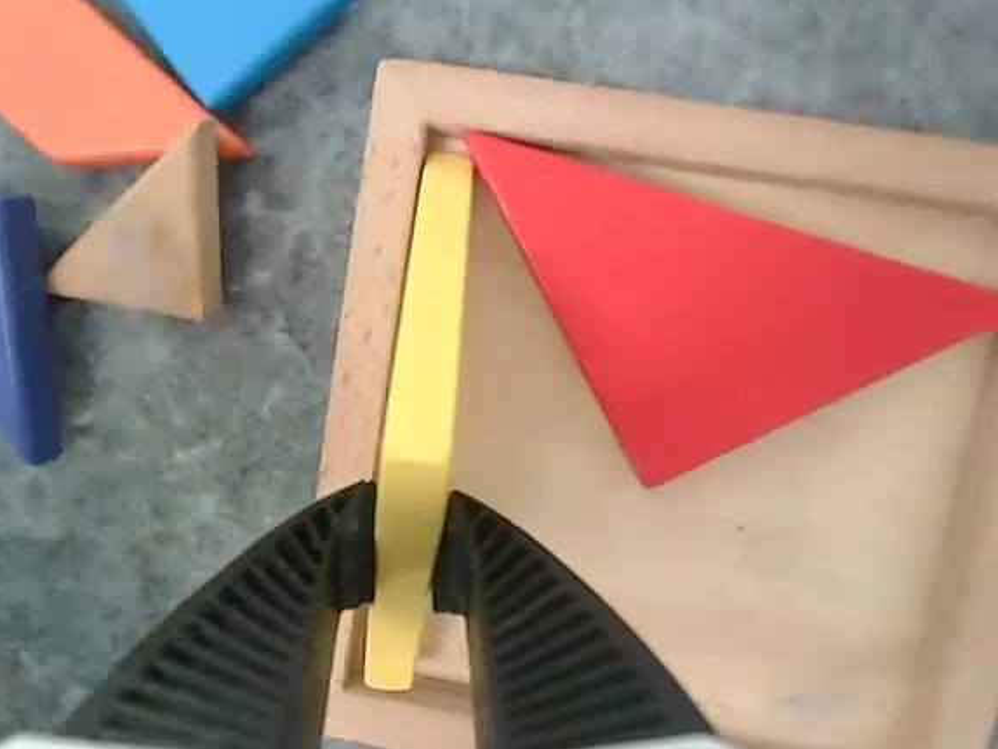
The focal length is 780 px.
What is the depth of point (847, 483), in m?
0.139
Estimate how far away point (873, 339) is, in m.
0.131
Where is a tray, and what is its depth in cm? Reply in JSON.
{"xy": [668, 117], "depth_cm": 13.1}
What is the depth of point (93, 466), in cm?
15.5
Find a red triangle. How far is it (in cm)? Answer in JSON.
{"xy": [701, 318], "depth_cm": 13.2}
